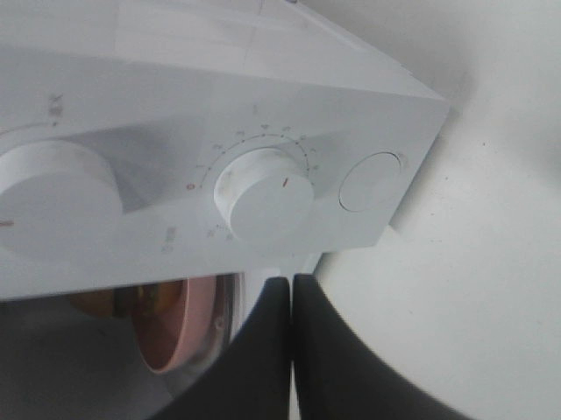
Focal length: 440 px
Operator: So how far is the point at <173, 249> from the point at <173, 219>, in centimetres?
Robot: 1.7 cm.
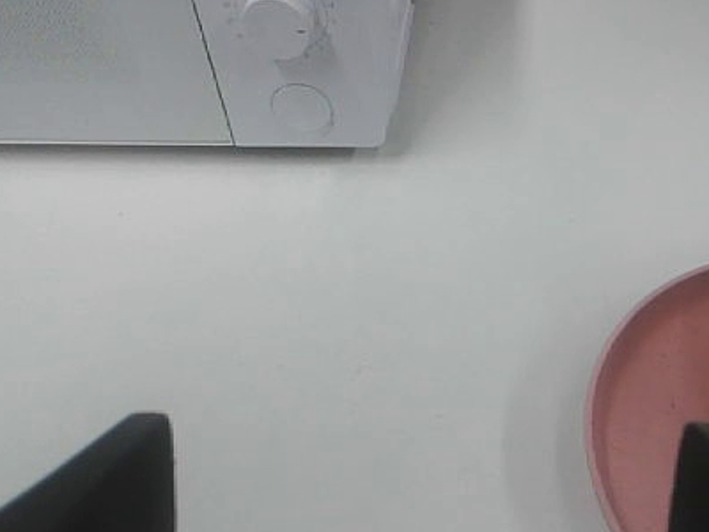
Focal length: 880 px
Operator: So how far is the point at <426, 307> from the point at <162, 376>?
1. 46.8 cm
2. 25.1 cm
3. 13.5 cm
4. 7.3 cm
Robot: 3.
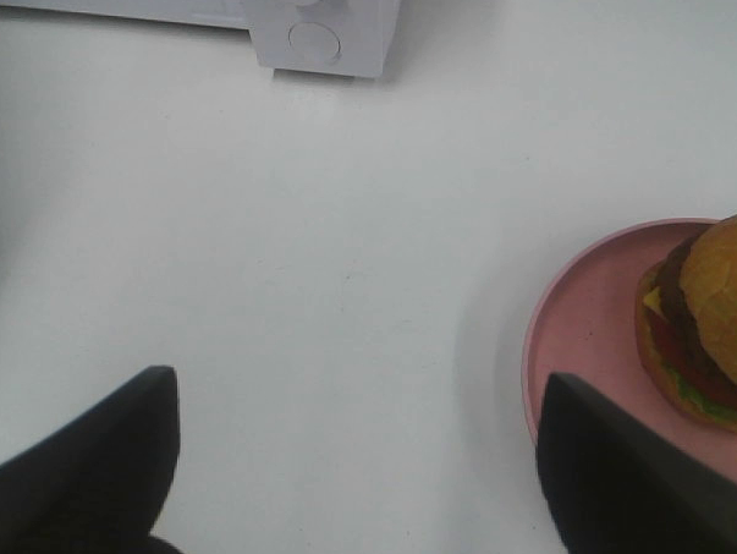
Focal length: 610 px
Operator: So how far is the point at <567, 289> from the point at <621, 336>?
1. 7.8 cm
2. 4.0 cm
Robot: 2.
